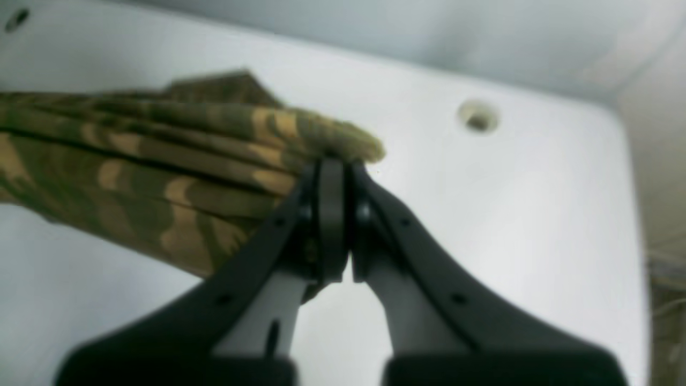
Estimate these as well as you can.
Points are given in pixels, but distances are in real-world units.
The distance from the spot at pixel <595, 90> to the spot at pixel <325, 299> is 529 millimeters.
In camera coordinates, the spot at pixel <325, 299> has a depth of 337 millimeters.
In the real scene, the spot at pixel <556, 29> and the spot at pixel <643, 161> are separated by 352 millimeters, point to point.
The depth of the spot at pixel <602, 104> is 482 millimeters.
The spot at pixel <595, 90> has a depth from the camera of 466 millimeters.
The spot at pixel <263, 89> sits 440 millimeters from the camera.
